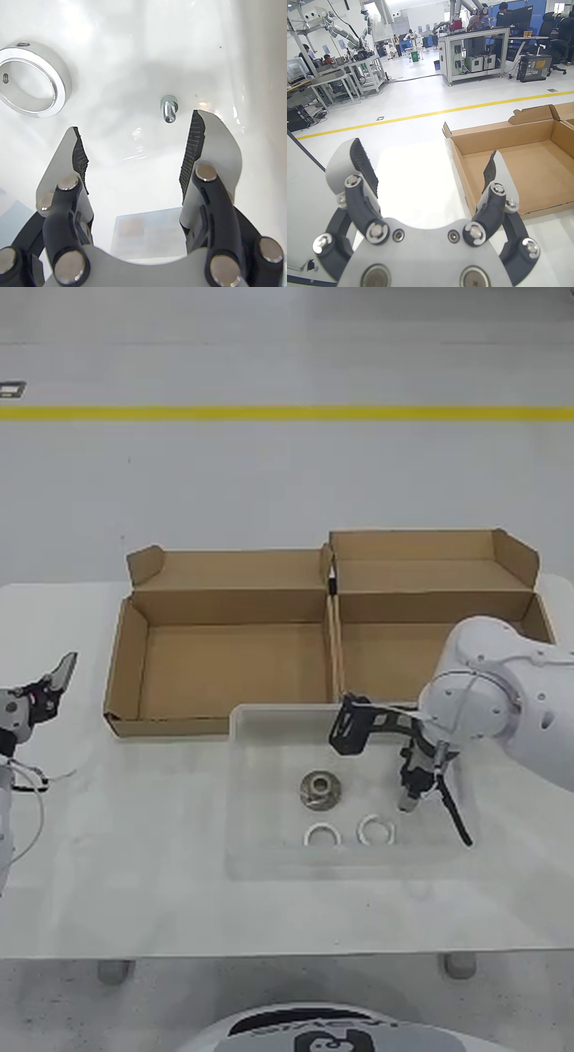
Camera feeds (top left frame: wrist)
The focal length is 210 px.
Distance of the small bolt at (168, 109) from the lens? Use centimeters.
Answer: It's about 14 centimeters away.
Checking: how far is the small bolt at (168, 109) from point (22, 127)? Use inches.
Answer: Somewhere around 5 inches.
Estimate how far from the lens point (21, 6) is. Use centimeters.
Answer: About 11 centimeters from the camera.
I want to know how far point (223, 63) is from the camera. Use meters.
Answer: The camera is 0.12 meters from point (223, 63).
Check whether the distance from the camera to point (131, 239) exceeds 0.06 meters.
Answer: yes
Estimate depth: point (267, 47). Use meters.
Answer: About 0.10 meters from the camera.
